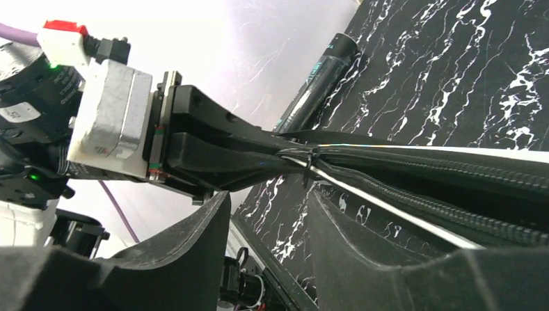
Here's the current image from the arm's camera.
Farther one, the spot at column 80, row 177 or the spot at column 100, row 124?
the spot at column 80, row 177
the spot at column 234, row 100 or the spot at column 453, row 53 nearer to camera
the spot at column 453, row 53
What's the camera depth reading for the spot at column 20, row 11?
approx. 575 millimetres
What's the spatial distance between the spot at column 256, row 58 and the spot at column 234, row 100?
approx. 128 millimetres
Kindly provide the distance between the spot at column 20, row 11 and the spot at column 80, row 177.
approx. 549 millimetres
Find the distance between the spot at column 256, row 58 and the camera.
approx. 814 millimetres
